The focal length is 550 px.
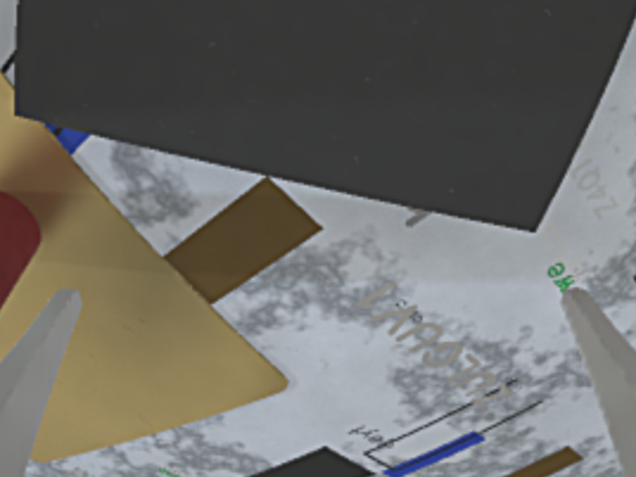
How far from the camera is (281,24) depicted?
0.465ft

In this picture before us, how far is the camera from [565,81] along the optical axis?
0.150 m

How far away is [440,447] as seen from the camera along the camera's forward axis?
307 mm

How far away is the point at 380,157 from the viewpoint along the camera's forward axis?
0.167 metres

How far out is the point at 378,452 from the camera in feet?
1.013

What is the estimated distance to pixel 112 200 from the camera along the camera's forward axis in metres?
0.205

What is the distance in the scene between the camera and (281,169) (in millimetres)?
170

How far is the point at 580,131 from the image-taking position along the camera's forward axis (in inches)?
6.30

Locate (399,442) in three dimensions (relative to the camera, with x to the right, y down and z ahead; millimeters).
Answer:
(46, 118, 303)

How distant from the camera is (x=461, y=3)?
0.137 metres
